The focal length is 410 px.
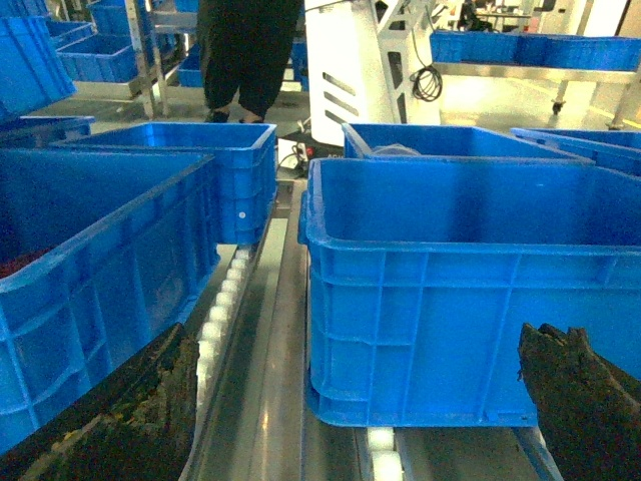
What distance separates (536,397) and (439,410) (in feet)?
0.813

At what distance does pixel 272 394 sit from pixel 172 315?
0.168m

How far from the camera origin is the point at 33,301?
0.731 ft

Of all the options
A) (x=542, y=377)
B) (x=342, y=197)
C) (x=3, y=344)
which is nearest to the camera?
(x=542, y=377)

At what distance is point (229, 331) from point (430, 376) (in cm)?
26.9

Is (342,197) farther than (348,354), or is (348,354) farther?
(342,197)

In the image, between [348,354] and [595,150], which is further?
[595,150]

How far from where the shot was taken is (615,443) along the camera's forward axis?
7.2 centimetres

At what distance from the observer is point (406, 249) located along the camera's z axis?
259 millimetres

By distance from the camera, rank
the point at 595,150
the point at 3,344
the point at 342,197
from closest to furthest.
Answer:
the point at 3,344, the point at 342,197, the point at 595,150

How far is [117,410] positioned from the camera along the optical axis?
0.071 m

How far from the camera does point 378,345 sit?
11.65 inches

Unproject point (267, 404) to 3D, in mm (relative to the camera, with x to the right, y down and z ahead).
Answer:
(-54, 134, 348)

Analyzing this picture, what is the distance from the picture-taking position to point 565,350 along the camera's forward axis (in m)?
0.087

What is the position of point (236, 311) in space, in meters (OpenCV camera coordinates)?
(-0.124, 0.082, 0.536)

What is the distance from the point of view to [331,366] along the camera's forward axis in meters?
0.309

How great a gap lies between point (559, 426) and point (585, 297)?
0.775 feet

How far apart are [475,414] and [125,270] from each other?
30.6 cm

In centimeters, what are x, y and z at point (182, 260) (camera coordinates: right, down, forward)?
(-17.5, 1.2, 47.7)

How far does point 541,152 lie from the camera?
737 mm

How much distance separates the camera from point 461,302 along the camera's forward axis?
11.11 inches

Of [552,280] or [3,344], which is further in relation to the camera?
[552,280]

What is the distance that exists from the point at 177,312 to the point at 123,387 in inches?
16.59
